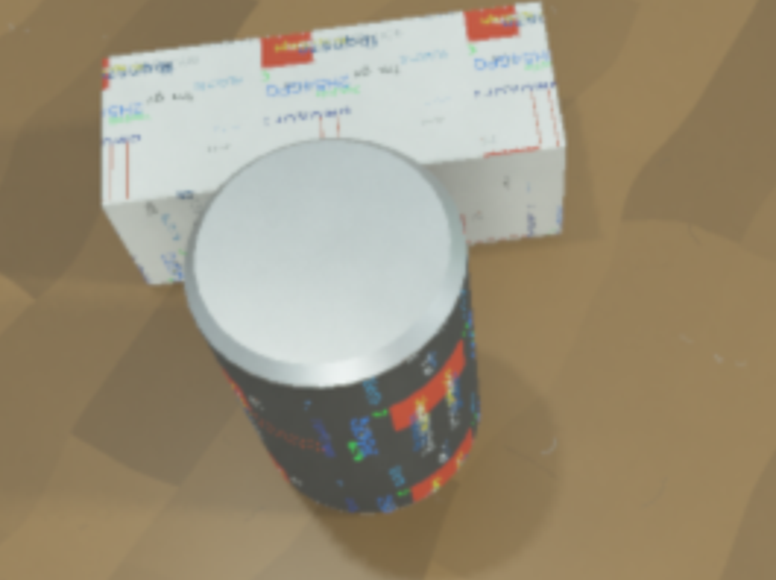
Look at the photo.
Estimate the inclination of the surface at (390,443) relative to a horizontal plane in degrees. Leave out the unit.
90
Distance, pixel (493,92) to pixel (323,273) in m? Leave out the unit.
0.12
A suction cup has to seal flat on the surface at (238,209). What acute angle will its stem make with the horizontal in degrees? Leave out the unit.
90
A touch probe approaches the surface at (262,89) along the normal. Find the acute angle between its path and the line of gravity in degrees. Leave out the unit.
0
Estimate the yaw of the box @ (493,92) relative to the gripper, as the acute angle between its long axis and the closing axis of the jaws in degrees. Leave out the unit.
5
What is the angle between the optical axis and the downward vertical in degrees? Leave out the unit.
29
